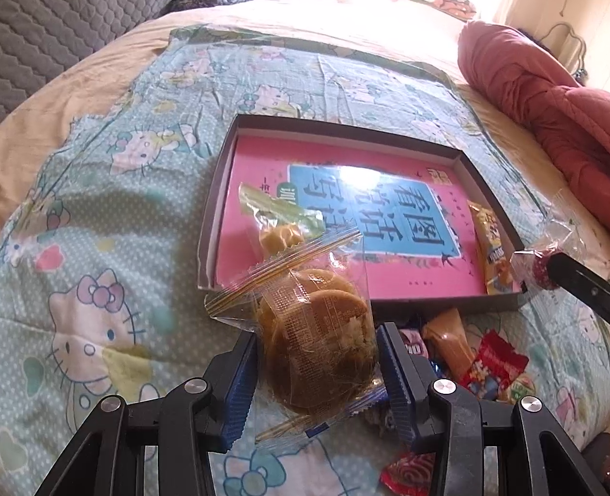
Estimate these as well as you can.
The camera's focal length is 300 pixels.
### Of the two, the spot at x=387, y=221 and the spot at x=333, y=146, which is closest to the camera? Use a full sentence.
Comparing how far the spot at x=387, y=221 and the spot at x=333, y=146 are from the camera, the nearer is the spot at x=387, y=221.

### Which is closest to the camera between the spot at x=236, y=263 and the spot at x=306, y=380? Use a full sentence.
Of the spot at x=236, y=263 and the spot at x=306, y=380, the shallower in depth is the spot at x=306, y=380.

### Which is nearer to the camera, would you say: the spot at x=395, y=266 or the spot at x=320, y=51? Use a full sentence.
Looking at the spot at x=395, y=266 and the spot at x=320, y=51, the camera sits closer to the spot at x=395, y=266.

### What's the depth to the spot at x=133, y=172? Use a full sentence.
The camera is separated from the spot at x=133, y=172 by 25.1 cm.

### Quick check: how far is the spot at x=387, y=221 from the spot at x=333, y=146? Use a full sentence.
A string stretched from the spot at x=387, y=221 to the spot at x=333, y=146 would measure 12.5 cm.

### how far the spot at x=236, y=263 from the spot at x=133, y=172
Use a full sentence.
The direct distance between the spot at x=236, y=263 and the spot at x=133, y=172 works out to 14.9 cm.

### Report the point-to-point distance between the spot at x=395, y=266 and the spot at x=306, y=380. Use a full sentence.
Taking depth into account, the spot at x=395, y=266 and the spot at x=306, y=380 are 17.3 cm apart.

